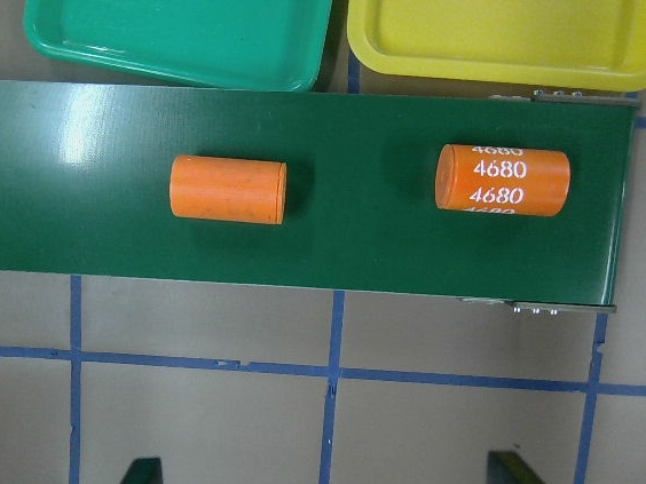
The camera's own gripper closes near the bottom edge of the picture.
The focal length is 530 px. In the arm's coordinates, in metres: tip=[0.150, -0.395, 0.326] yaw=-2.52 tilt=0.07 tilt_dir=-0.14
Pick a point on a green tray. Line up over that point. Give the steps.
Green tray: at (64, 163)
Where the gripper would land: (314, 314)
Error right in the image ≈ -0.192 m
Error up in the image ≈ 0.134 m
Image right, in the arm's axes = (cos(yaw), sin(yaw)) = (cos(-2.52), sin(-2.52)) = (-0.813, -0.582)
Image up, in the arm's axes = (-sin(yaw), cos(yaw)) = (0.582, -0.813)
Move = error right * image right + error up * image up = -0.192 * (-0.813, -0.582) + 0.134 * (0.582, -0.813) = (0.234, 0.003) m
New position = tip + move = (0.150, -0.395) + (0.234, 0.003) = (0.384, -0.392) m
Distance to move = sqrt(0.234^2 + 0.003^2) = 0.234 m
Lined up before the move (within 0.02 m)? 0.234 >= 0.02, so no
